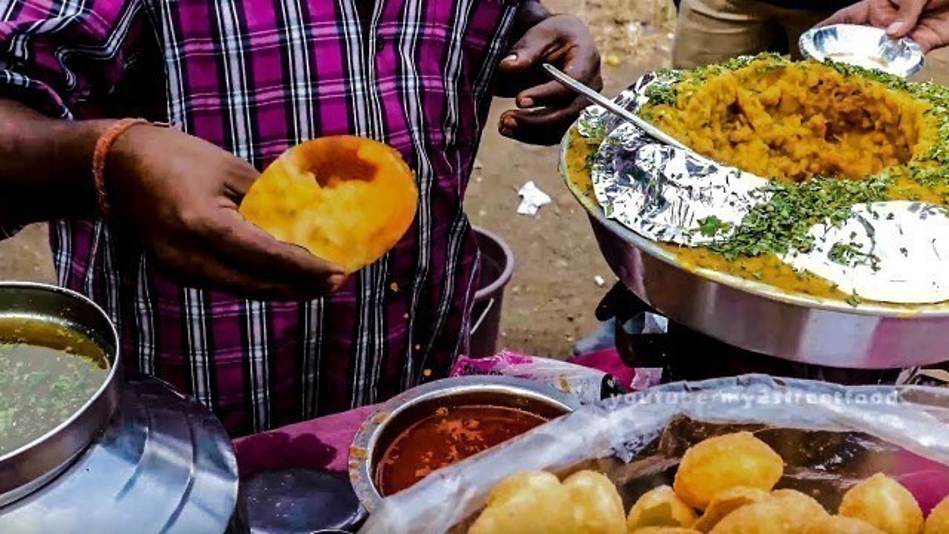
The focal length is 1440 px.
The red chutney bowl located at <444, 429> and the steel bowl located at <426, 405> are 21 millimeters apart.
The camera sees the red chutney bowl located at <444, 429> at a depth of 999 millimeters.
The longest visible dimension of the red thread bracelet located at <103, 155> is 60 millimeters.
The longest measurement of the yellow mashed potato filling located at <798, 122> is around 243 millimeters.
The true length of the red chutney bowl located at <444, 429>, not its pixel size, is 152 millimeters.
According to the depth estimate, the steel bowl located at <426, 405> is 1004 millimeters from the camera.
